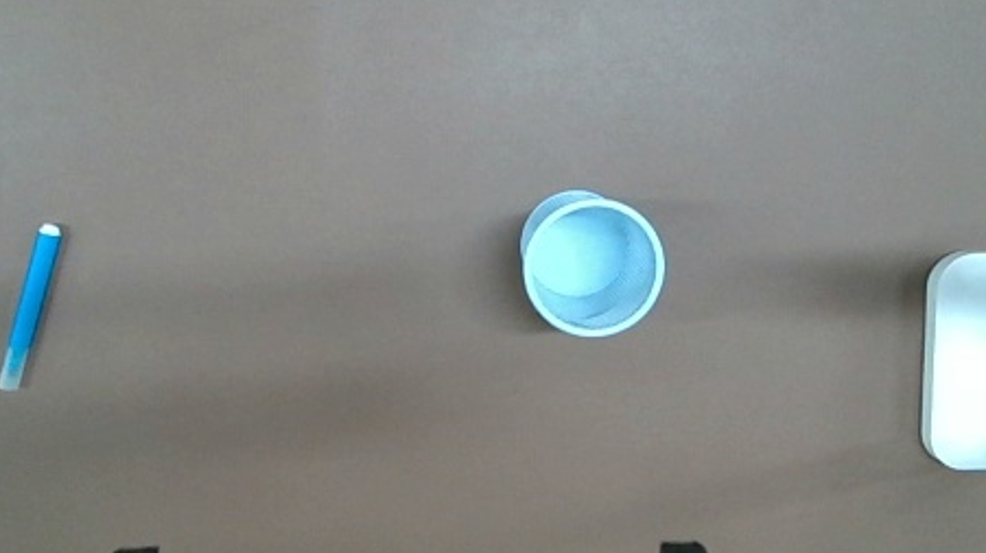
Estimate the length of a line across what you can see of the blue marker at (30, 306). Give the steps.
Physical span ≈ 13.3 cm
Edge pixels: (9, 389), (52, 226)
Apparent span = √((52 − 9)² + (389 − 226)²) = 169 px
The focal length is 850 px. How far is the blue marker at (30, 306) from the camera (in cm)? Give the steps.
Distance = focal length × physical span / apparent span = 850 × 13.3 / 169 = 66.9 cm
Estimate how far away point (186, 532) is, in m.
0.665
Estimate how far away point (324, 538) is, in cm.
66.5
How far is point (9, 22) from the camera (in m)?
0.614
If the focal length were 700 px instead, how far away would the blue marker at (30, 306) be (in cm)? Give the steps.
Distance = focal length × physical span / apparent span = 700 × 13.3 / 169 = 55.1 cm
